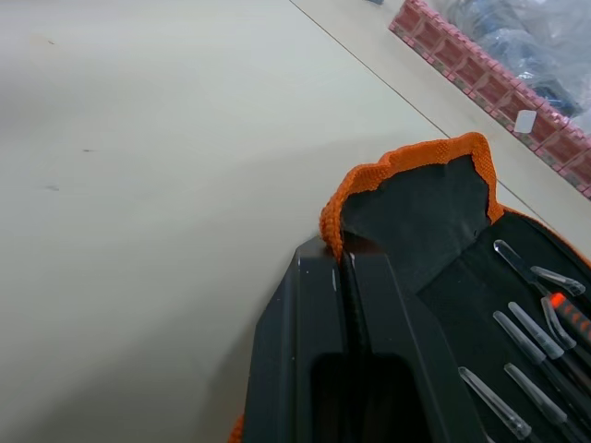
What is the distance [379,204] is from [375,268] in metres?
0.07

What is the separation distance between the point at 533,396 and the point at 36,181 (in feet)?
0.61

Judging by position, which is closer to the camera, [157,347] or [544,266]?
[157,347]

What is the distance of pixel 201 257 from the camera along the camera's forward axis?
10.7 centimetres

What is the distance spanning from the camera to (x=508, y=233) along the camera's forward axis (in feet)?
0.61

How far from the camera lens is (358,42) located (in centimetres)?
27.5

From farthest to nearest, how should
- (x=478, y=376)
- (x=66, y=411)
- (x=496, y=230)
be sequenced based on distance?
(x=496, y=230)
(x=478, y=376)
(x=66, y=411)

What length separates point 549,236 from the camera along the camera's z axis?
0.20m

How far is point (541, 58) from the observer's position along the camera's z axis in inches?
13.07

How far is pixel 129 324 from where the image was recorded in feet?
0.29

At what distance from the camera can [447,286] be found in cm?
14.8

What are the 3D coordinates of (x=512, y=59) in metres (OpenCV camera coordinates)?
(0.202, -0.148, 0.333)

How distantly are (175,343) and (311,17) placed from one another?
251 mm

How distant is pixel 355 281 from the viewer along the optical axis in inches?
2.66

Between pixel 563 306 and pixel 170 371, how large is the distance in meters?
0.18

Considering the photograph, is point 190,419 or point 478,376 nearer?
point 190,419

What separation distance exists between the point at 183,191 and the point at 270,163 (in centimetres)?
3.8

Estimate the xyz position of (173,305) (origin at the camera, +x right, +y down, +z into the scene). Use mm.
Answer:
(-32, 23, 95)

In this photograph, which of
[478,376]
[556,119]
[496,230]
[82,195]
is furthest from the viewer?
[556,119]

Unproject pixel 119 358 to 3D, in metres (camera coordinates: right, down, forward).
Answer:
(-0.041, 0.032, 0.083)

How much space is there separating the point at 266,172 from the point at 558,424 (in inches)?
5.73

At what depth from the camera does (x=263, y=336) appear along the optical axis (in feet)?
0.20

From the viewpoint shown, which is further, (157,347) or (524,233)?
(524,233)
